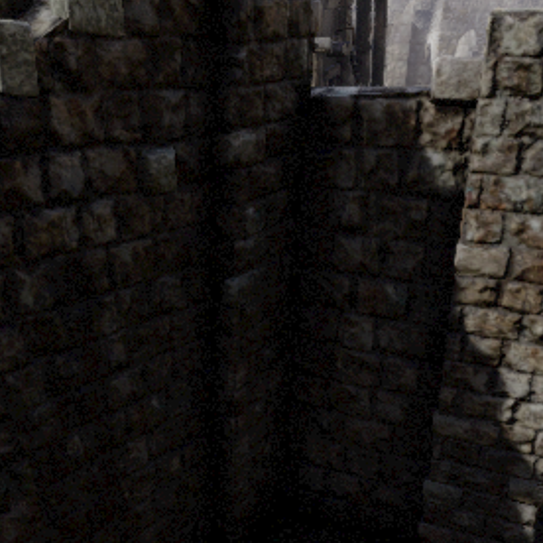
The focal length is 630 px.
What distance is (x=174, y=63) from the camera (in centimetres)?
606

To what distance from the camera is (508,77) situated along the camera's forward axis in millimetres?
6286

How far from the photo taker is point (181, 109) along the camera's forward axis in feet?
20.4

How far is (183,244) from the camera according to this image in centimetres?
656

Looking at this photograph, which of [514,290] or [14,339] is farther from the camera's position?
[514,290]

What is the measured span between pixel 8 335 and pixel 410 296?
14.8ft

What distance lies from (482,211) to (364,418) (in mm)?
3029

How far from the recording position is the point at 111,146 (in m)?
5.60

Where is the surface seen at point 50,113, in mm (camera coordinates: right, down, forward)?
(-1697, -1141, 5070)

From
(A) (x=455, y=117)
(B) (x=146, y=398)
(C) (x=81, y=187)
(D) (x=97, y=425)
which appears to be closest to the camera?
(C) (x=81, y=187)

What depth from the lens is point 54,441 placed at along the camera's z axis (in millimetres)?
5516

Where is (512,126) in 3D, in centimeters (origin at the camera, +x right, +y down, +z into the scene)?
(220, -124, 637)

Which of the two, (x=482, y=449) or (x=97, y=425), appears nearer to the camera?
(x=97, y=425)

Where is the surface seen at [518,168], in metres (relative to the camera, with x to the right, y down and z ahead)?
(2.31, -0.88, 6.43)

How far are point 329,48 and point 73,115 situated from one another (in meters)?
12.3

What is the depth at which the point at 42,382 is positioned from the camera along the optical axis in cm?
533

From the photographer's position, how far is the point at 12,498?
17.0ft

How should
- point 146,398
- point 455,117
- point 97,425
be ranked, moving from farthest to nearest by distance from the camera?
point 455,117 → point 146,398 → point 97,425

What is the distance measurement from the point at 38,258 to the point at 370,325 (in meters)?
4.15

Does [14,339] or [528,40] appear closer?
[14,339]

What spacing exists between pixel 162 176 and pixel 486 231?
3.25 meters

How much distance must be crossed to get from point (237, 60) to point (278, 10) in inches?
27.8

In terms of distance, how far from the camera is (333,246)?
25.3 feet
